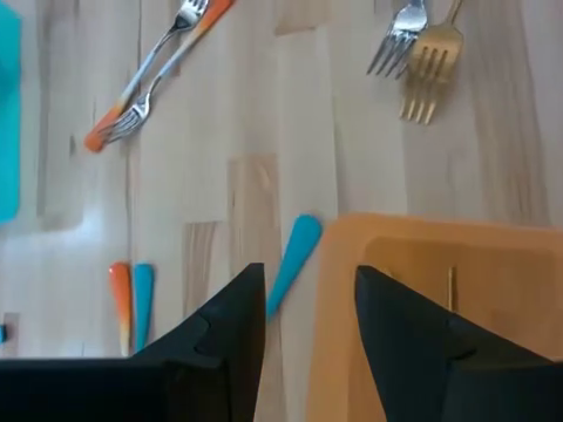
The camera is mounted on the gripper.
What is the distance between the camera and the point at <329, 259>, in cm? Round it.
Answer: 26
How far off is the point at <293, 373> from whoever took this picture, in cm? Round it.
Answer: 27
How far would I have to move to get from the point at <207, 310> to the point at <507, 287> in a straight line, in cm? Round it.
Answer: 21
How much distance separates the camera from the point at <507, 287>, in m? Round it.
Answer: 0.22
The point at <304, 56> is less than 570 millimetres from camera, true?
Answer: yes
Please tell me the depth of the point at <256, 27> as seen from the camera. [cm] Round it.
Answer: 30
